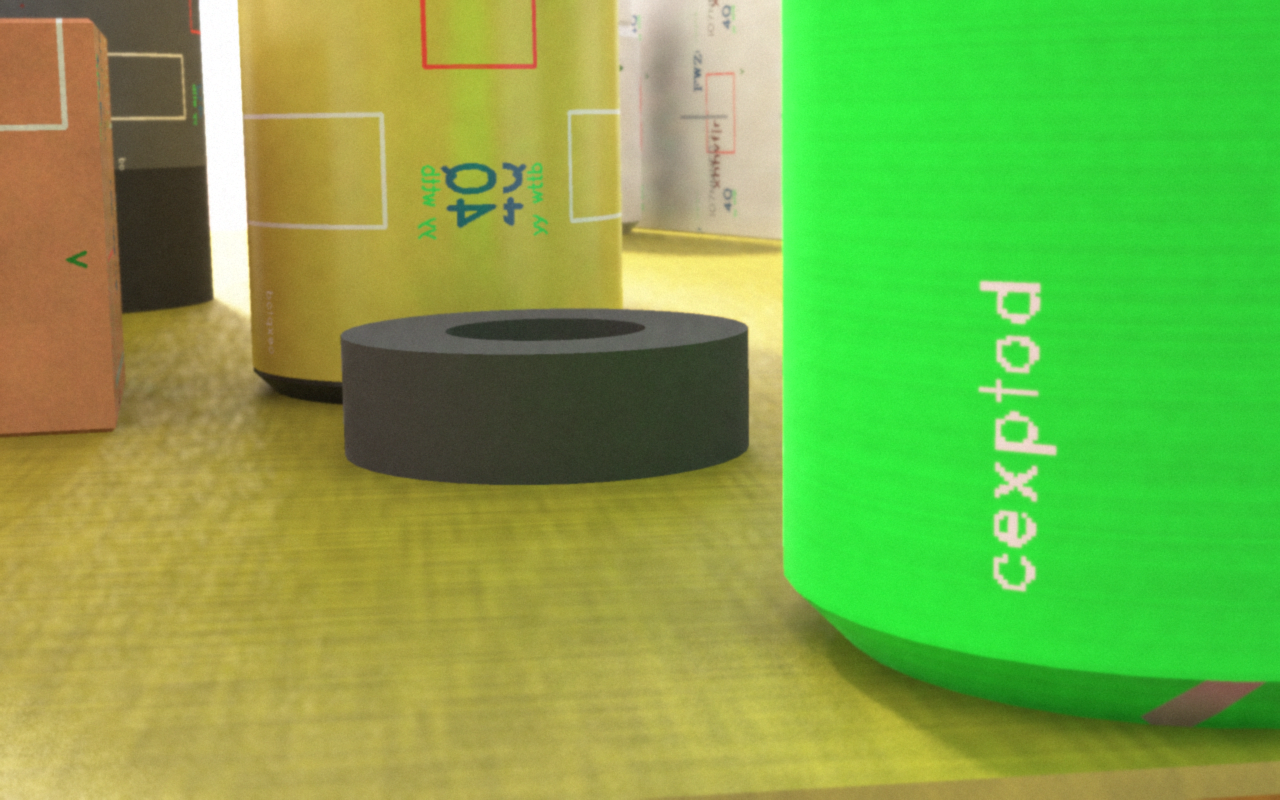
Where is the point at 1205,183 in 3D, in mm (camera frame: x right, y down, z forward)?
(45, -17, 148)

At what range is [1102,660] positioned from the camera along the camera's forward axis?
15.6 cm

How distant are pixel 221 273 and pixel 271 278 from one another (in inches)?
12.55

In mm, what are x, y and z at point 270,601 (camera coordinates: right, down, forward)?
(-41, 22, 208)

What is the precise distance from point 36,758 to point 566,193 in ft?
0.678

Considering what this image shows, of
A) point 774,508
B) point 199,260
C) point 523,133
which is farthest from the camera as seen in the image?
point 199,260

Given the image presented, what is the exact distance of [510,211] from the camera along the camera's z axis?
1.121ft

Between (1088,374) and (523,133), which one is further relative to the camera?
(523,133)

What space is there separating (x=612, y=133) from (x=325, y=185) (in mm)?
57

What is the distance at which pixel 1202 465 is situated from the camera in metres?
0.152

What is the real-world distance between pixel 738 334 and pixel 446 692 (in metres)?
0.125

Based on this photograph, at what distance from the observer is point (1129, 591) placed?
0.507 feet

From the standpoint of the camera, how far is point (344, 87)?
336mm

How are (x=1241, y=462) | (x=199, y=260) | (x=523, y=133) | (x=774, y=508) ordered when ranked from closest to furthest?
(x=1241, y=462)
(x=774, y=508)
(x=523, y=133)
(x=199, y=260)

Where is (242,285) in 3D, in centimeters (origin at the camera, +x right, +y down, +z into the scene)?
(-12.9, -3.7, 61.1)

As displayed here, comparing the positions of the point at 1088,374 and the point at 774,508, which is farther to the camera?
the point at 774,508

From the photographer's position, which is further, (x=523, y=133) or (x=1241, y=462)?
(x=523, y=133)

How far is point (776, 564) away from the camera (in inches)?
8.71

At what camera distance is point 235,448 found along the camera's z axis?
305mm

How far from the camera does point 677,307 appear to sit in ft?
1.709

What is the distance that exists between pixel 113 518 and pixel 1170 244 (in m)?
0.155

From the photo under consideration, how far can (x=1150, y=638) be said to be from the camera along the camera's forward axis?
15.5cm

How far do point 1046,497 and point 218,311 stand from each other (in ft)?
1.322
